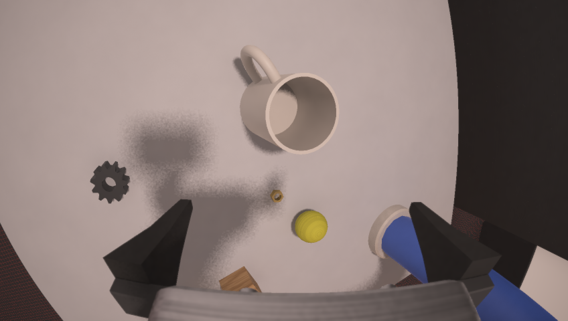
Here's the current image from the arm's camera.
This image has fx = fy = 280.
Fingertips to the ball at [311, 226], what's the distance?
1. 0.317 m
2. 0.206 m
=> 2. 0.206 m
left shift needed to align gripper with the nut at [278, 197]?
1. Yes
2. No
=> 1. Yes
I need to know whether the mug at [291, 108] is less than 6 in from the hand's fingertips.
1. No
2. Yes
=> 1. No
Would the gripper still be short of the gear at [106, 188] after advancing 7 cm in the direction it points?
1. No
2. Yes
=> 2. Yes
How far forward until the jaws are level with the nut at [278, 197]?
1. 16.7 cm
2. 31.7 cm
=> 1. 16.7 cm
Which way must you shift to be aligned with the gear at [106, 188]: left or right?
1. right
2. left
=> 2. left
